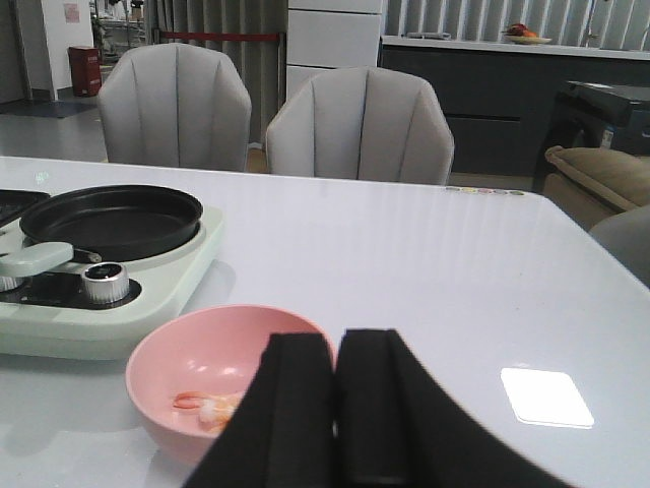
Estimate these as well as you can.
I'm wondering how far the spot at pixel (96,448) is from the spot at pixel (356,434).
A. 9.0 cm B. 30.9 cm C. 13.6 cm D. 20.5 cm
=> B. 30.9 cm
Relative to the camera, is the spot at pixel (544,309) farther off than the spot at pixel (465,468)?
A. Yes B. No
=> A. Yes
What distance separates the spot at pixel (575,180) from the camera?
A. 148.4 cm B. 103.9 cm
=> A. 148.4 cm
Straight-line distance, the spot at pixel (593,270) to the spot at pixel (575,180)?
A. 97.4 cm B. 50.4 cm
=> A. 97.4 cm
